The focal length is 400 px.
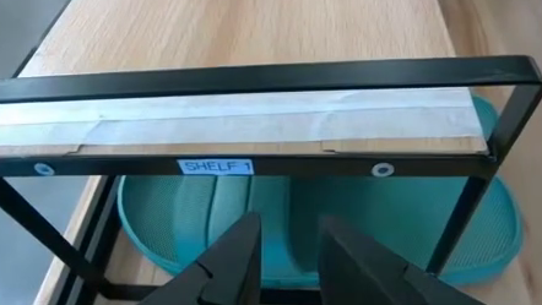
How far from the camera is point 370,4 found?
18.8 centimetres

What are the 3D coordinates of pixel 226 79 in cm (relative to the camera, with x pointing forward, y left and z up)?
(12.5, 1.4, 2.3)

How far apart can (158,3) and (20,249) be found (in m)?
1.390

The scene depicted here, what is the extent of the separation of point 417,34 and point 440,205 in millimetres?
128

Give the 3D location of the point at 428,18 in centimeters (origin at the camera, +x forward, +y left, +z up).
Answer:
(17.6, -6.9, 5.8)

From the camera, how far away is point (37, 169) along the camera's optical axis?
0.154 m

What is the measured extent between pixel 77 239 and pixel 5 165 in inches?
5.25

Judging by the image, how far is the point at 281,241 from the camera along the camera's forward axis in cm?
21.3

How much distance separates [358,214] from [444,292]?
0.648ft

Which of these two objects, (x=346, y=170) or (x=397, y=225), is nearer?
(x=346, y=170)

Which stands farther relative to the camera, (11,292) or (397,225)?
(11,292)

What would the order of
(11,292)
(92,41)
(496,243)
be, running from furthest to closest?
(11,292) > (496,243) > (92,41)

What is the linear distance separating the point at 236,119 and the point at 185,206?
0.112 metres

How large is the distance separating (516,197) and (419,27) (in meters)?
0.175

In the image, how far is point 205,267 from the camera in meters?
0.072

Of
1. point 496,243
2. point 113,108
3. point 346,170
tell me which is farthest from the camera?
point 496,243

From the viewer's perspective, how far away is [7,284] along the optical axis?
1206 millimetres

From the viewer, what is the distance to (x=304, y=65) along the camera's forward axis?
12.4 centimetres

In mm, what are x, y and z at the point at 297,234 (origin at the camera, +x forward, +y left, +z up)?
(241, -16, -50)

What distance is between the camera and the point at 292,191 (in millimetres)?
264

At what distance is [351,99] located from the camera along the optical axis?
5.89 inches

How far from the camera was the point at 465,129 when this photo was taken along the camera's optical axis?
0.135 m
